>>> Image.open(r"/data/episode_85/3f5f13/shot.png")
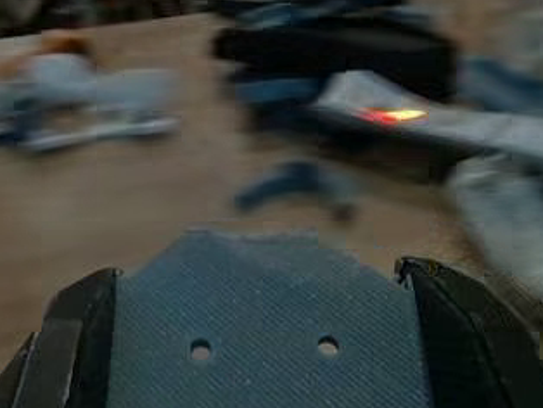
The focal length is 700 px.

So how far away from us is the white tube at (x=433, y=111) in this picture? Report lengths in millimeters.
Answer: In camera coordinates, the white tube at (x=433, y=111) has a depth of 387 mm.
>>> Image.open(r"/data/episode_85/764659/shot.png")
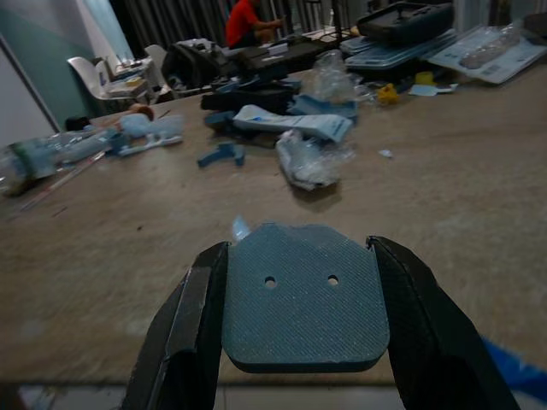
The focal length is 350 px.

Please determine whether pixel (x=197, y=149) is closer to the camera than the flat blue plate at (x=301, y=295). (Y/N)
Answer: N
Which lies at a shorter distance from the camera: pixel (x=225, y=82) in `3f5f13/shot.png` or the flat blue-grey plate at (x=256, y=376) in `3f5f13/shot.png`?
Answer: When pixel (x=225, y=82) in `3f5f13/shot.png` and the flat blue-grey plate at (x=256, y=376) in `3f5f13/shot.png` are compared by distance to the camera, the closer is the flat blue-grey plate at (x=256, y=376) in `3f5f13/shot.png`.
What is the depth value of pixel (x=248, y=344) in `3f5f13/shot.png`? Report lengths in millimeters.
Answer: The z-distance from the camera to pixel (x=248, y=344) in `3f5f13/shot.png` is 98 mm.
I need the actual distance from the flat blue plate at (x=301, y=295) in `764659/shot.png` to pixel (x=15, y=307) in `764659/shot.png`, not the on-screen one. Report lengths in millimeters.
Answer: From the flat blue plate at (x=301, y=295) in `764659/shot.png` to pixel (x=15, y=307) in `764659/shot.png` it is 302 mm.
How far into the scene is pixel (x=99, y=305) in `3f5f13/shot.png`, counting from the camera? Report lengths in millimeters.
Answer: The distance from the camera to pixel (x=99, y=305) in `3f5f13/shot.png` is 96 mm.
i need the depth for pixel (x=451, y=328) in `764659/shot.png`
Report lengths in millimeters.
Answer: The distance from the camera to pixel (x=451, y=328) in `764659/shot.png` comes out to 70 mm.
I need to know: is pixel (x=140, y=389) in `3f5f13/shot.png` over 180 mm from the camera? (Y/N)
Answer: N
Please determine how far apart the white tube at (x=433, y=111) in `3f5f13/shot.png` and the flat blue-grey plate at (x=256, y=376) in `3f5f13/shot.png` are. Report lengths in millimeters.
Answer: The 3D distance between the white tube at (x=433, y=111) in `3f5f13/shot.png` and the flat blue-grey plate at (x=256, y=376) in `3f5f13/shot.png` comes to 314 mm.
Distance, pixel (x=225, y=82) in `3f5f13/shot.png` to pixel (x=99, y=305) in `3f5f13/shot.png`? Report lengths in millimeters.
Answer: Between pixel (x=225, y=82) in `3f5f13/shot.png` and pixel (x=99, y=305) in `3f5f13/shot.png`, the distance is 473 mm.
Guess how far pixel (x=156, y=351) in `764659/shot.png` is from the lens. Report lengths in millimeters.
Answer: From the lens, pixel (x=156, y=351) in `764659/shot.png` is about 68 mm away.
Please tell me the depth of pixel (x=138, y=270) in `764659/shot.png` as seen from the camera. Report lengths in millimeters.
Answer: Looking through the camera, pixel (x=138, y=270) in `764659/shot.png` is about 291 mm away.
